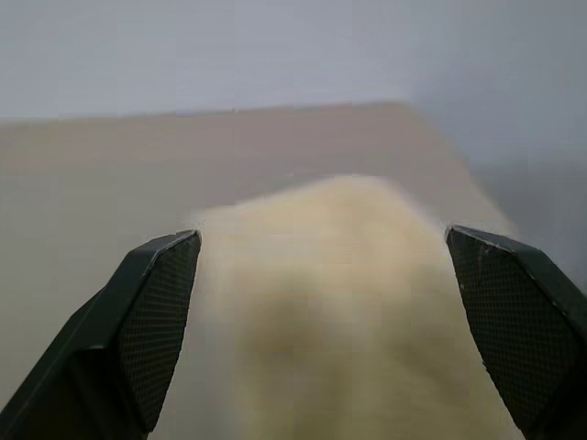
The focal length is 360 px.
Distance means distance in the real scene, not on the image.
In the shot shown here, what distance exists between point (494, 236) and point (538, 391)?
0.114 feet

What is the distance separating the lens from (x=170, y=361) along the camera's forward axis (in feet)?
0.26

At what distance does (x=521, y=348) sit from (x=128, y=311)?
0.07 m

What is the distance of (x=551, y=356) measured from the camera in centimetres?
6.3

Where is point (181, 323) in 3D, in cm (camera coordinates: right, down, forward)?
(-2.7, 2.6, 8.9)

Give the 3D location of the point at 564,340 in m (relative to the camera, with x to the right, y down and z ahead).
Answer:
(0.046, 0.021, 0.060)

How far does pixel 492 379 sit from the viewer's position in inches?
3.16

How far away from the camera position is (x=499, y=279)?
3.05 inches

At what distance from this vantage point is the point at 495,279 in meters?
0.08

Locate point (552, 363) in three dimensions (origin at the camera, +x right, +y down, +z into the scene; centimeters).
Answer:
(4.6, 2.5, 6.3)

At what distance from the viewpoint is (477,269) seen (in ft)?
0.28

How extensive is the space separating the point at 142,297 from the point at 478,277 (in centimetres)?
7.5

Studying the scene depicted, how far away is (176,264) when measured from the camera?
85 mm

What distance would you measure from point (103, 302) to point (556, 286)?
82mm

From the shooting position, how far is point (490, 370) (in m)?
0.08

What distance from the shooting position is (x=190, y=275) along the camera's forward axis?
9.7 centimetres
